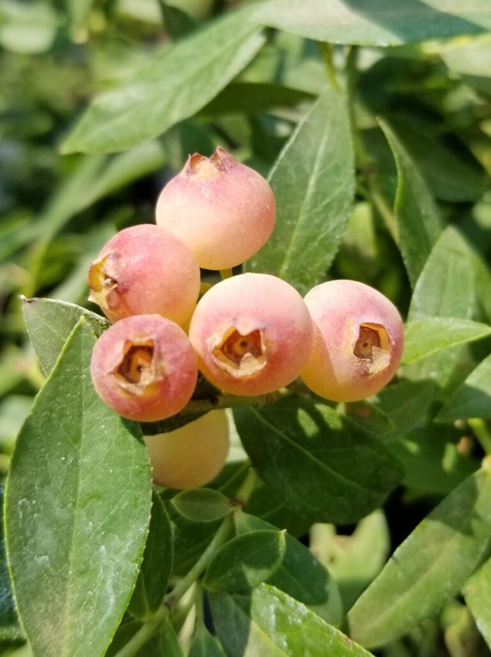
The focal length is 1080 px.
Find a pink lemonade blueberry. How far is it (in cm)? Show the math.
Position in the image: (217, 209)
Edges: (174, 177), (263, 243)
Apparent size = sqrt((263 - 174)**2 + (243 - 177)**2) = 111 px
Real size ~ 1.3 cm
Depth = focal length * real size / apparent size = 1080 * 1.3 / 111 = 12.6 cm
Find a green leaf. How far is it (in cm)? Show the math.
Position in the image: (311, 196)
Edges: (291, 283), (334, 92)
Apparent size = sqrt((334 - 291)**2 + (283 - 92)**2) = 196 px
Real size ~ 2.8 cm
Depth = focal length * real size / apparent size = 1080 * 2.8 / 196 = 15.4 cm
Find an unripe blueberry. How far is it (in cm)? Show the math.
Position in the image: (251, 334)
Edges: (209, 379), (295, 289)
Apparent size = sqrt((295 - 209)**2 + (379 - 289)**2) = 124 px
Real size ~ 1.3 cm
Depth = focal length * real size / apparent size = 1080 * 1.3 / 124 = 11.3 cm
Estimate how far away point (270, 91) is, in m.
0.195
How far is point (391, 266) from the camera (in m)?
0.200
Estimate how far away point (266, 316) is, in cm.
11.3
